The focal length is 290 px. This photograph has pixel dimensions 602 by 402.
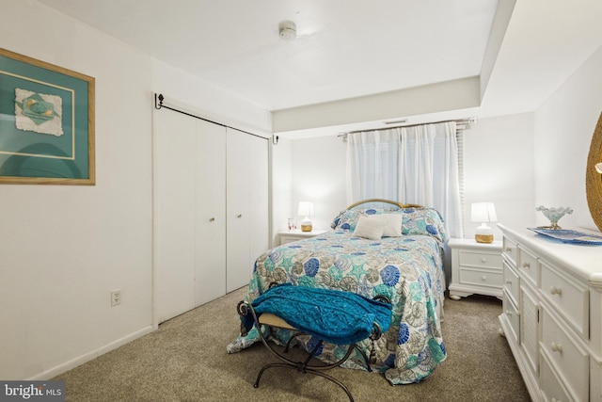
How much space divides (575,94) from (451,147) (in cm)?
143

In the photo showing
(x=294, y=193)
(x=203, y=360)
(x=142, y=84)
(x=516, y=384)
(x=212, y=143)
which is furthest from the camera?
(x=294, y=193)

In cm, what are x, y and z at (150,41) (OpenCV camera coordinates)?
(-122, -129, 237)

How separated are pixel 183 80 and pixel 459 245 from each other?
336 cm

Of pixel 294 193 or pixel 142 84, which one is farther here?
pixel 294 193

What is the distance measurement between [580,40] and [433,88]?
1.59 metres

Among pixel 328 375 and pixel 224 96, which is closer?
pixel 328 375

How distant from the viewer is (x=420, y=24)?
216 cm

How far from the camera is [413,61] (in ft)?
8.97

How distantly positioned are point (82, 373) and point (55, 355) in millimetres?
207

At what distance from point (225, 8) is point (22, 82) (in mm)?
1347

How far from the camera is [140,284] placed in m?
2.46

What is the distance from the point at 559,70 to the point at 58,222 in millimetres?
3743

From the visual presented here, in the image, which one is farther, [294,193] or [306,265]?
[294,193]

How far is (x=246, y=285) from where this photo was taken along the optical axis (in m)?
3.79

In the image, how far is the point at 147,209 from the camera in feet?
8.26

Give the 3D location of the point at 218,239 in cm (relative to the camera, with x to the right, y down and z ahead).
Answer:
(-95, 45, 338)

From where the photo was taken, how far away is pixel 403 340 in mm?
1762

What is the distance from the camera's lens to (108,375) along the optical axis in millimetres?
1908

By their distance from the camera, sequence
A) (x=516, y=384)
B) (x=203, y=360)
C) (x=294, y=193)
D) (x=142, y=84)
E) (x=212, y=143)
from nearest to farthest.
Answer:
(x=516, y=384) → (x=203, y=360) → (x=142, y=84) → (x=212, y=143) → (x=294, y=193)

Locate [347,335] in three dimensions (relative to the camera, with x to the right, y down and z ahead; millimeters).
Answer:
(240, 694, 1507)

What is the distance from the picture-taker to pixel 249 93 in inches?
140

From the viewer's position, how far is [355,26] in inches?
85.7
